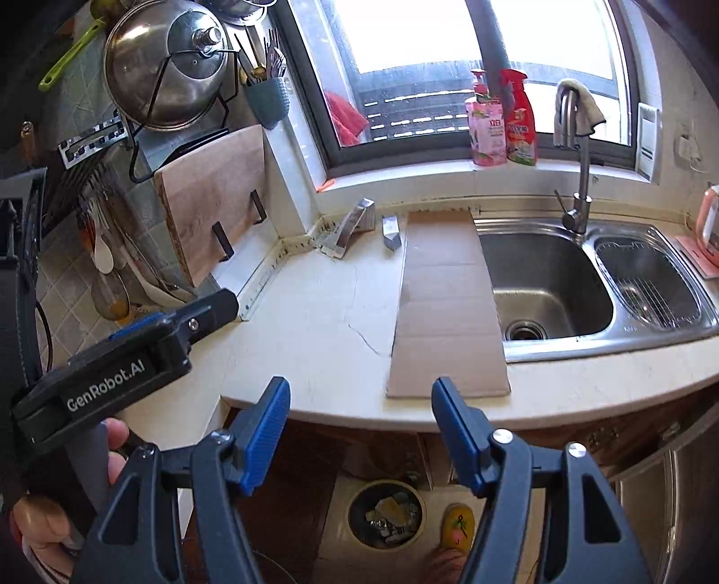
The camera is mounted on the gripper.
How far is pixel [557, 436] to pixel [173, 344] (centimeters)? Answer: about 55 centimeters
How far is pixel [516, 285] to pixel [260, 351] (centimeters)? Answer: about 66 centimeters
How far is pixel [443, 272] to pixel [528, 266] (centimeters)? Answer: about 31 centimeters
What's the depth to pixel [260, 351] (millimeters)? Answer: about 492 millimeters
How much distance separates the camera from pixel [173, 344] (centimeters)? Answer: about 8 centimeters
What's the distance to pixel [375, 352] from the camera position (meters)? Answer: about 0.42 meters
